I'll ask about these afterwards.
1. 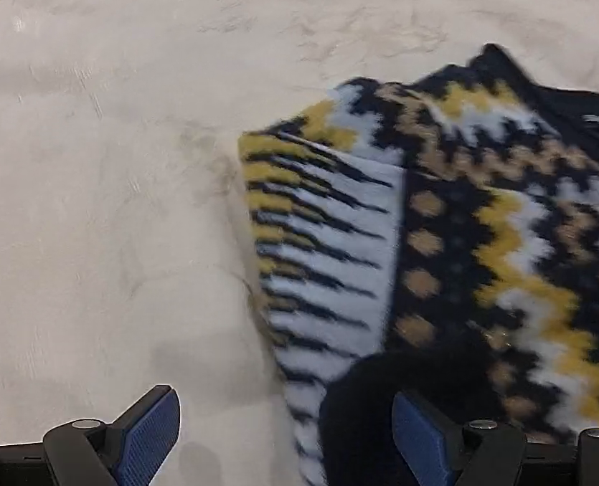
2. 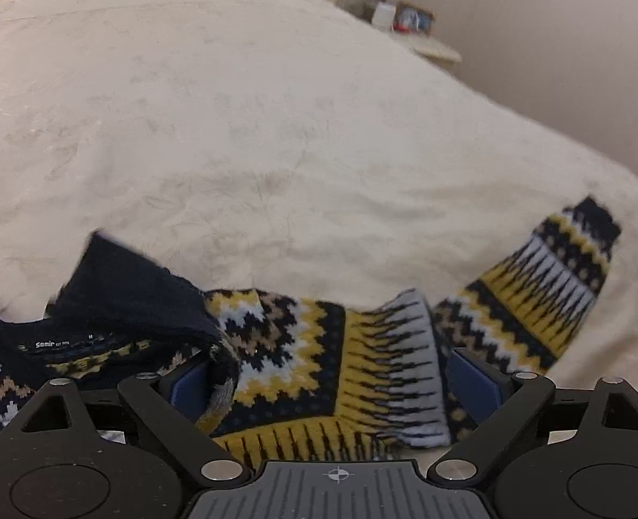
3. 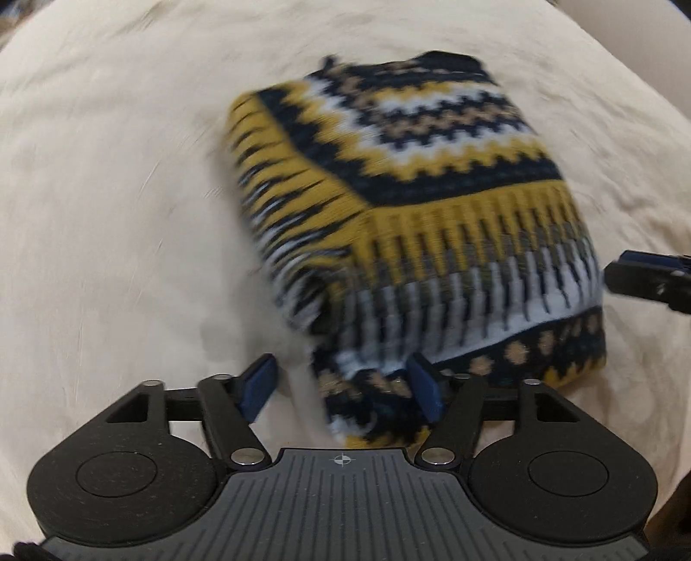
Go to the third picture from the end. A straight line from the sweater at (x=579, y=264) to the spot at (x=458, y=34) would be 0.16 m long.
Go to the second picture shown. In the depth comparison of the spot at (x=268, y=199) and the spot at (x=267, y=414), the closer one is the spot at (x=267, y=414).
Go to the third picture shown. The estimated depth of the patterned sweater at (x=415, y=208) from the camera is 0.14 m.
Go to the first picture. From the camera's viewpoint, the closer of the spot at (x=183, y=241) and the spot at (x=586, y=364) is the spot at (x=586, y=364).
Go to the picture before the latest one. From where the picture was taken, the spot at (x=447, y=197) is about 0.51 m away.
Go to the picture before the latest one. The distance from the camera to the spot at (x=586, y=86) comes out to 1.26 m.
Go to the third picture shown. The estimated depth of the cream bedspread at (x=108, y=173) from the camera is 0.15 m.
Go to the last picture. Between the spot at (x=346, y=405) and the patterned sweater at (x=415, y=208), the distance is 0.09 m.
